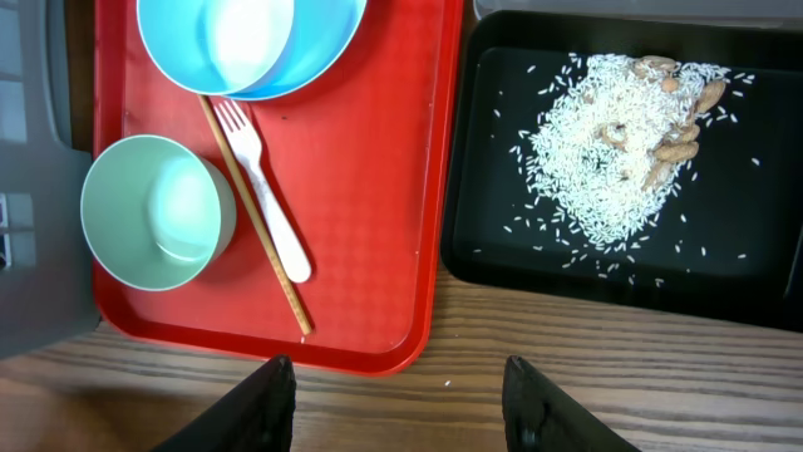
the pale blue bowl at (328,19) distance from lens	31.4 centimeters.
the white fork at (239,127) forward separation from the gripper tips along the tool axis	26.4 centimeters.
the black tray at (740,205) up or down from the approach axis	Down.
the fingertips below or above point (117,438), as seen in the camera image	Above.
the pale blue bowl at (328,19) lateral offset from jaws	Left 5.6 centimeters.
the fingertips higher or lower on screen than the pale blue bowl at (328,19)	Lower.
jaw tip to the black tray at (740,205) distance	32.5 centimeters.
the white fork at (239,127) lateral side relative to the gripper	Left.
